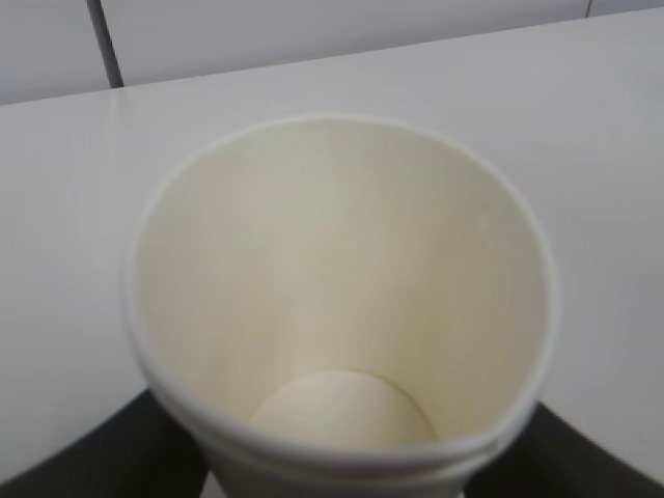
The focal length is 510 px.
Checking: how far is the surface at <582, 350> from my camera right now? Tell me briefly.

Close to 16.5 centimeters.

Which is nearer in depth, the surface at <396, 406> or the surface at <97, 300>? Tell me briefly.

The surface at <396, 406> is in front.

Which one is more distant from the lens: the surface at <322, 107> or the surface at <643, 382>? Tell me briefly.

The surface at <322, 107> is the more distant one.

